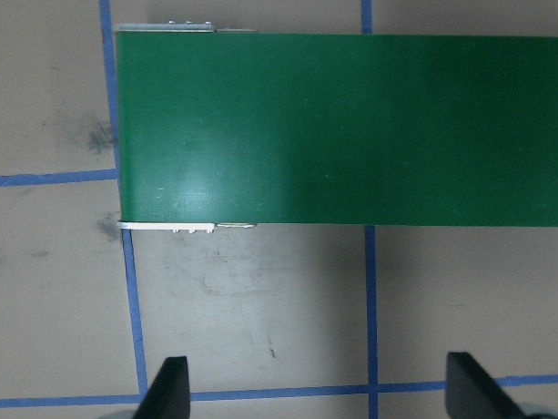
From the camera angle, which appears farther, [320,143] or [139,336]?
[139,336]

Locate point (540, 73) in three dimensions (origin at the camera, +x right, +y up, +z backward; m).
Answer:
(0.212, 0.110, -0.338)

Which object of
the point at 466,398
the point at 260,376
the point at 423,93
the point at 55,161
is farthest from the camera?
the point at 260,376

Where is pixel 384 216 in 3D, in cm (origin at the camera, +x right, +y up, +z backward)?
(8.6, -0.6, -34.2)

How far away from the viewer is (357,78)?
1.097 ft

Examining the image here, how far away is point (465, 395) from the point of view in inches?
5.07

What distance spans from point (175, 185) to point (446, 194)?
0.221 meters

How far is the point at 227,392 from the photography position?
17.44 inches

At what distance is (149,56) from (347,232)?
238 mm

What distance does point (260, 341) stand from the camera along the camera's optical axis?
43.5cm

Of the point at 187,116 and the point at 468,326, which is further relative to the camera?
the point at 468,326

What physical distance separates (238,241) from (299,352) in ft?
0.432

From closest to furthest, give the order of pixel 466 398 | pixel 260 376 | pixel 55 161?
pixel 466 398 < pixel 55 161 < pixel 260 376

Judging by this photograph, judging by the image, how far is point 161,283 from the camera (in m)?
0.428

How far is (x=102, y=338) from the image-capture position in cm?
43.7

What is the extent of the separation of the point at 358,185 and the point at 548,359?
11.61 inches

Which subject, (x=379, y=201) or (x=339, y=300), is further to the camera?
(x=339, y=300)

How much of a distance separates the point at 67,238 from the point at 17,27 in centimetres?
20.5

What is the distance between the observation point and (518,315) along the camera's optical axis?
0.429m

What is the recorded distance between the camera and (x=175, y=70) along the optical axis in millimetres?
333

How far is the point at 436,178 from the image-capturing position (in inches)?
13.46

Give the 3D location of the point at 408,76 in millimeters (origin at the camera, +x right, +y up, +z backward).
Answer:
(103, 106, -335)

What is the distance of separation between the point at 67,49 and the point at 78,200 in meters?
0.144
